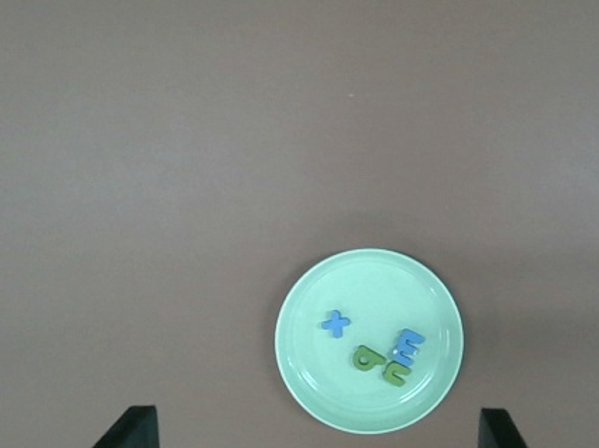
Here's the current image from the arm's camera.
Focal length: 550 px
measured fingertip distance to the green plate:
44.7 centimetres.
